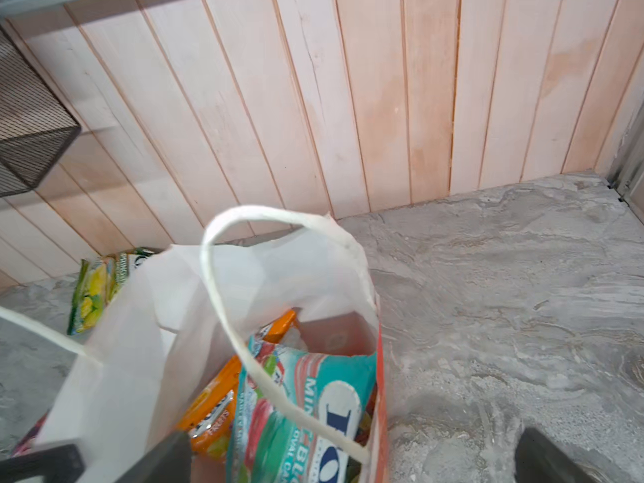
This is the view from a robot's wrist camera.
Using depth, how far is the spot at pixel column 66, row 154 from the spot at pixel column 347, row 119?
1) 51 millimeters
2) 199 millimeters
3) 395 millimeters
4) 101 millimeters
3
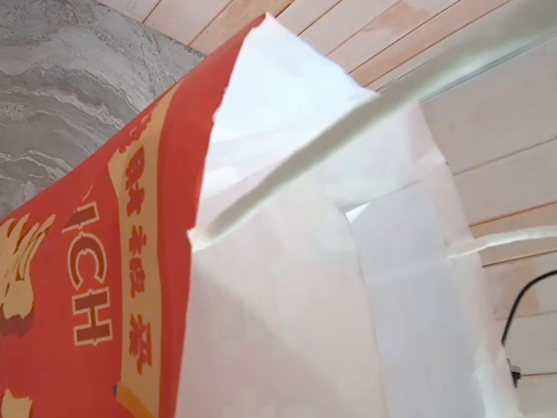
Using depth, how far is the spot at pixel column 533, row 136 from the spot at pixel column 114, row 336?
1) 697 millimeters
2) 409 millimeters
1
